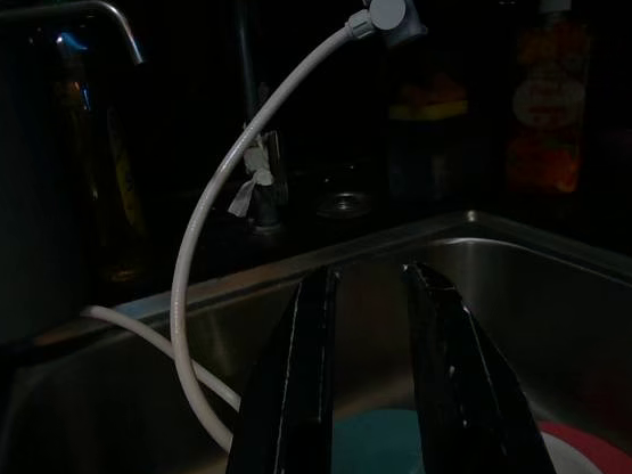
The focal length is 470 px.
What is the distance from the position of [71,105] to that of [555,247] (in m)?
0.507

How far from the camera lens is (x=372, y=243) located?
54.9 cm

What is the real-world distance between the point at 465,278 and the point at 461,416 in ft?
1.741

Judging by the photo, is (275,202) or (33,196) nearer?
(33,196)

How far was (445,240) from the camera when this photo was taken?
56.5 centimetres

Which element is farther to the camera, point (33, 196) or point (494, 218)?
point (494, 218)

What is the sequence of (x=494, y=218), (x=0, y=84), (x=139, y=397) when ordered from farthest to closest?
(x=494, y=218)
(x=139, y=397)
(x=0, y=84)

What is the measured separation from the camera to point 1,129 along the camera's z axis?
13.06 inches

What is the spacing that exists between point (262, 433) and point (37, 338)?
425 mm

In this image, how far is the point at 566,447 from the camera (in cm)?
42.9

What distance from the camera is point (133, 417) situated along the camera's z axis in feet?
1.431

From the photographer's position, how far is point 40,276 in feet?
1.223

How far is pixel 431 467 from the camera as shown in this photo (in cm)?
7.8

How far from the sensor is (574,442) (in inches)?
18.23

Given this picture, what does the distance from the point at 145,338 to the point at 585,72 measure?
572 millimetres

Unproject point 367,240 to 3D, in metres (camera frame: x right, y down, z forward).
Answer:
(0.062, 0.004, 0.549)

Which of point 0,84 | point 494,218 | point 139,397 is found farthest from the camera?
point 494,218

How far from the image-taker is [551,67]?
1.748 feet

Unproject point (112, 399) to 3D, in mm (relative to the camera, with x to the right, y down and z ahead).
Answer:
(-183, 146, 422)

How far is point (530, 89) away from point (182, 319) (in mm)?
487

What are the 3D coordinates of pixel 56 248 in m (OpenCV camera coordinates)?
(-0.211, 0.010, 0.382)

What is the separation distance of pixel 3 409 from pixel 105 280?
143 millimetres
